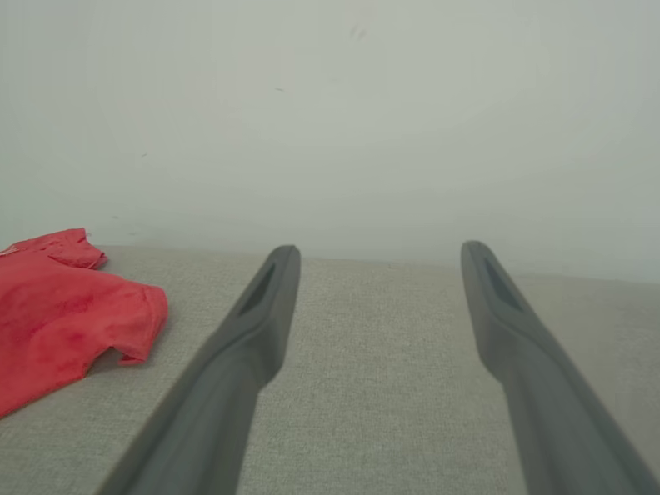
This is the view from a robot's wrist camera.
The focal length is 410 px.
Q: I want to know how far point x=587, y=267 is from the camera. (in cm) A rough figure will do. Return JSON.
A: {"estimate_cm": 66}
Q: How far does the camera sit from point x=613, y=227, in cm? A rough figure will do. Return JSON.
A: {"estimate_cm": 62}
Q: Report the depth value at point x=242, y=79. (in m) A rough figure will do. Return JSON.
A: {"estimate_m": 0.58}
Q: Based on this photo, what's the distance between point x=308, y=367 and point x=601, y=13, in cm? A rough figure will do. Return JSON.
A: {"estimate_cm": 58}
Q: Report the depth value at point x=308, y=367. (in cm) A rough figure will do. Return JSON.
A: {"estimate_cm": 33}
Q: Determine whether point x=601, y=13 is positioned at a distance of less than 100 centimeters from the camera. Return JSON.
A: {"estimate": true}
